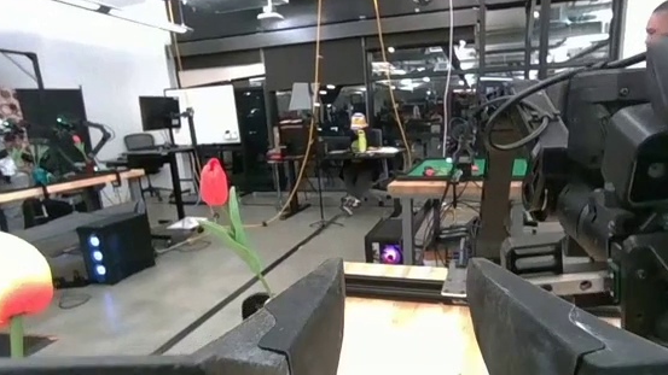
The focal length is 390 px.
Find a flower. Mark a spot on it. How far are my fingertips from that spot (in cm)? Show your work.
Where the fingertips would meet: pixel (406, 278), depth: about 11.0 cm
Flower: pixel (214, 189), depth: about 42.8 cm
Forward = object depth - fingertip depth = 42.8 - 11.0 = 31.8 cm
Right of the fingertips: about -18.1 cm
Down from the fingertips: about -4.1 cm
Straight-line distance = sqrt(forward^2 + right^2 + down^2) = sqrt(31.8^2 + (-18.1)^2 + (-4.1)^2) = 36.8 cm
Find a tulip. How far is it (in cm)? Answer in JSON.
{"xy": [16, 277], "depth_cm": 18.3}
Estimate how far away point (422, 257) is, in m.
2.610
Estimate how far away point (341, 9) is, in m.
4.998
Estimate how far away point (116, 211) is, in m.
3.396
